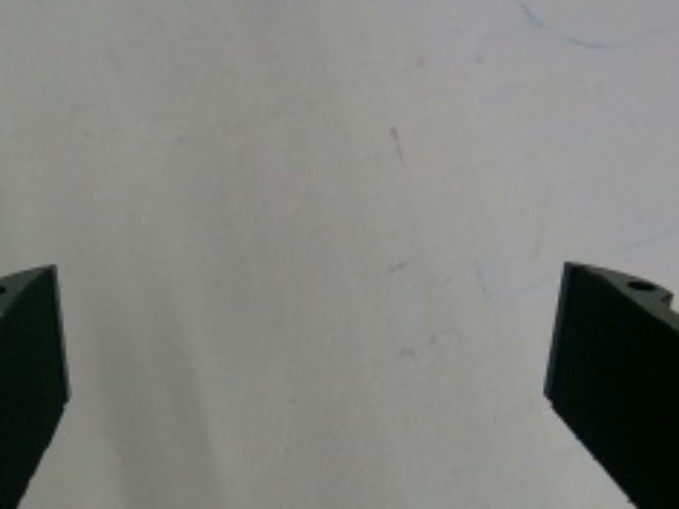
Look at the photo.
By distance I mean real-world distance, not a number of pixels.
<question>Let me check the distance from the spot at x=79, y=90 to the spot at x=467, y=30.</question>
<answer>5 in</answer>
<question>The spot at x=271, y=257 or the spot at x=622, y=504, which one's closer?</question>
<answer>The spot at x=271, y=257</answer>
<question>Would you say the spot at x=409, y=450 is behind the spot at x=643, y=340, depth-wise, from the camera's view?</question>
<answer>Yes</answer>
